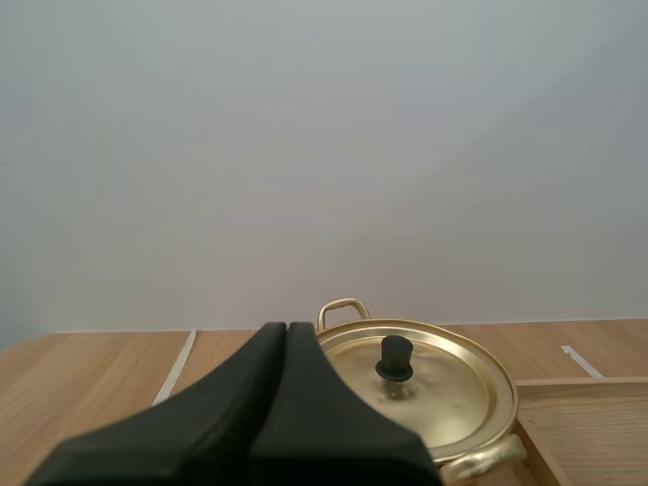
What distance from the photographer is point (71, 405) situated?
378 millimetres

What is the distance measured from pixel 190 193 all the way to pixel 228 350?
0.619 ft

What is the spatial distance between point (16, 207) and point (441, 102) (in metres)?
0.497

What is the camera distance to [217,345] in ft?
1.567

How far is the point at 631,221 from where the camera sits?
1.589 ft

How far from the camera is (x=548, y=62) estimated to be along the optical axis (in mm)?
422

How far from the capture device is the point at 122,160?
43.9 centimetres

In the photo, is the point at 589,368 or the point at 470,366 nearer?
the point at 470,366

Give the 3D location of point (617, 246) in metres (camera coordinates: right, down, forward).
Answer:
(0.364, 0.012, 0.494)

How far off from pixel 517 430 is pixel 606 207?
311mm

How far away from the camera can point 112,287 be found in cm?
48.7

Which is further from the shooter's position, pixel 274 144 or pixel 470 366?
pixel 274 144

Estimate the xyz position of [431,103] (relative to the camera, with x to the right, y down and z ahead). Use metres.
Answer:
(0.112, -0.146, 0.431)

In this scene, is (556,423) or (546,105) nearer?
(556,423)

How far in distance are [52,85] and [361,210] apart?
1.173ft

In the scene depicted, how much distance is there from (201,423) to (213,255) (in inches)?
17.17

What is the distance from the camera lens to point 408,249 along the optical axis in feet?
1.594

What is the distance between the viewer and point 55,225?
46.0cm

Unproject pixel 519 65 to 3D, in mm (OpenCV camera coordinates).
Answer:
(206, -186, 422)

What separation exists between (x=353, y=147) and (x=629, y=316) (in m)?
0.437

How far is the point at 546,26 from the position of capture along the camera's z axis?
0.411m
